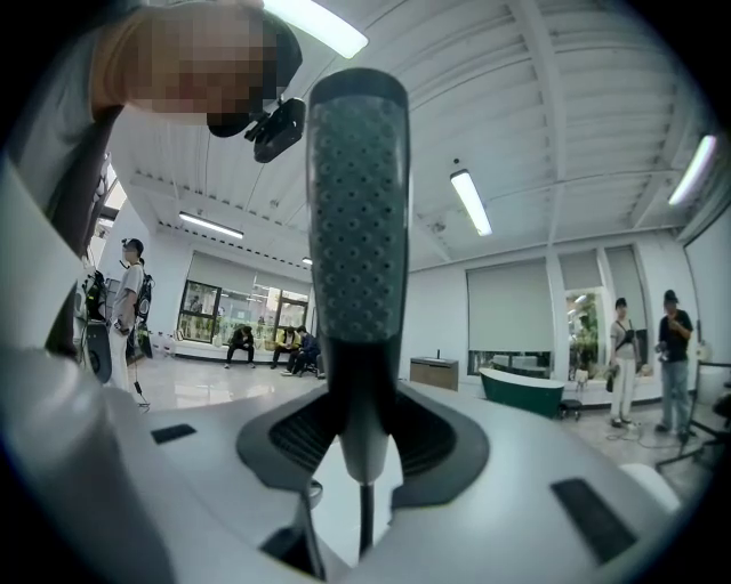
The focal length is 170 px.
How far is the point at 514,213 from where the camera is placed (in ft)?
6.214

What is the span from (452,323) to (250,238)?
15.172 ft

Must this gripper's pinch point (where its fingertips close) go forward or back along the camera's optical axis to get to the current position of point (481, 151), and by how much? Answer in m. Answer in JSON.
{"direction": "forward", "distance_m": 1.101}

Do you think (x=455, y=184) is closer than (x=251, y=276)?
Yes

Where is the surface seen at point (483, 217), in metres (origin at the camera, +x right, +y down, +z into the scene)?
(1.379, -0.911, 1.706)

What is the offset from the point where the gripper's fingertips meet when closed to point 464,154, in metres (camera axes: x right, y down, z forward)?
(0.977, -1.448, 1.191)

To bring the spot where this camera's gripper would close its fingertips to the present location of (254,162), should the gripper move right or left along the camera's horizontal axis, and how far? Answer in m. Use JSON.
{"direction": "left", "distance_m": 1.285}

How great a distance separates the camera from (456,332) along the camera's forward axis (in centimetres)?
313.6

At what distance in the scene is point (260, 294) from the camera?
4240 mm

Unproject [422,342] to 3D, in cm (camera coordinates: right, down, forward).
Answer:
(119.6, 105.4, 356.5)

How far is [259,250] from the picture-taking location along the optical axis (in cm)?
381.2

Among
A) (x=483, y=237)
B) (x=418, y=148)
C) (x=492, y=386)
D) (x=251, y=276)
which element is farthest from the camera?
(x=251, y=276)

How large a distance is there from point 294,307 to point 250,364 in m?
1.979

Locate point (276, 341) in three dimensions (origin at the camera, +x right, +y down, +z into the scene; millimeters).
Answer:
(-2433, 1286, 4275)

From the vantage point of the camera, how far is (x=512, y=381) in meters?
1.727

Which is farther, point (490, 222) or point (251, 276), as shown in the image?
point (251, 276)

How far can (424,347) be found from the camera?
3.503 metres

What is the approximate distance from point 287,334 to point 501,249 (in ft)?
16.780

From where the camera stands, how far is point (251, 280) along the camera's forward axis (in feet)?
13.449

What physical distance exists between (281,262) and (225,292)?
1691mm

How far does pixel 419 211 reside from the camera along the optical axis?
225.2cm

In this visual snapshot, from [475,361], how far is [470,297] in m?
1.237

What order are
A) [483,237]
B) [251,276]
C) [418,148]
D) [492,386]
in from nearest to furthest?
[418,148]
[492,386]
[483,237]
[251,276]

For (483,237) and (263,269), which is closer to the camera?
(483,237)

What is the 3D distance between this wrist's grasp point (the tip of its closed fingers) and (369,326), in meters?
0.060

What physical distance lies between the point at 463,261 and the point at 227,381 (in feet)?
16.335

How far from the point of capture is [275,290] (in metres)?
4.512
